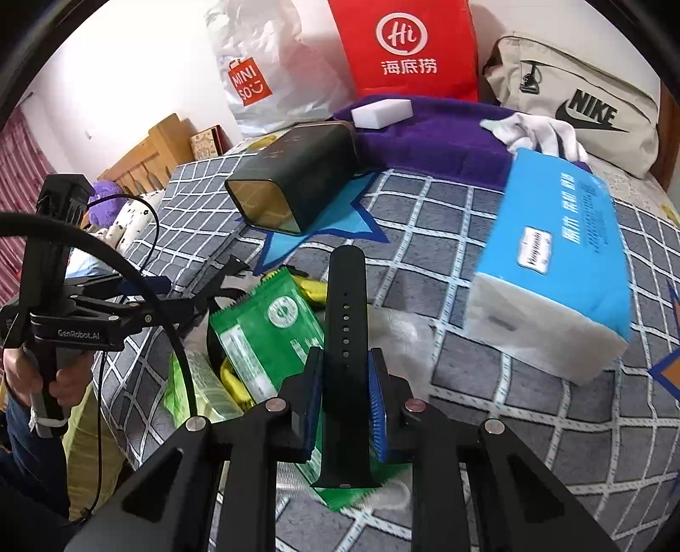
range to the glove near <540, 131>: 19 cm
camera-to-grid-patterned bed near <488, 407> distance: 11 cm
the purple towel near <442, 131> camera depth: 30 cm
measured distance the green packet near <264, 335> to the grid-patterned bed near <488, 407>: 13 cm
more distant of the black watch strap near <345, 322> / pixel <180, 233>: Pixel <180, 233>
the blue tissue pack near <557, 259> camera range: 9 cm
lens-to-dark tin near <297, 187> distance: 20 cm
